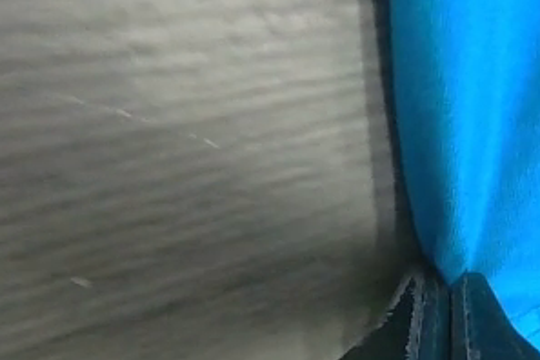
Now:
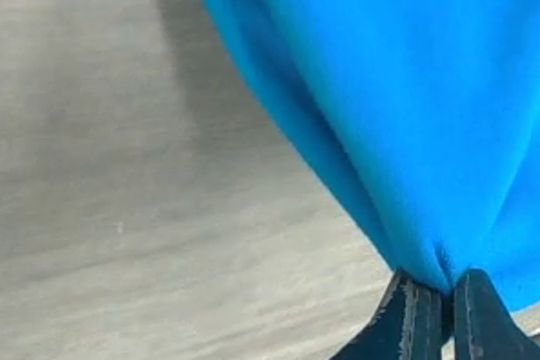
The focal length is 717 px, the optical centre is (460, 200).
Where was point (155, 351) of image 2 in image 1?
out of view
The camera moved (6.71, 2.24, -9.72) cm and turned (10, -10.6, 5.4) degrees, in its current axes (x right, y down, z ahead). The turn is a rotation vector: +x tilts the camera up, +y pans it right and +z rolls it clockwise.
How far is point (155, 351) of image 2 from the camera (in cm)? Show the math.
Match in image 1: out of view, so can't triangulate
Depth ≈ 21.1 cm
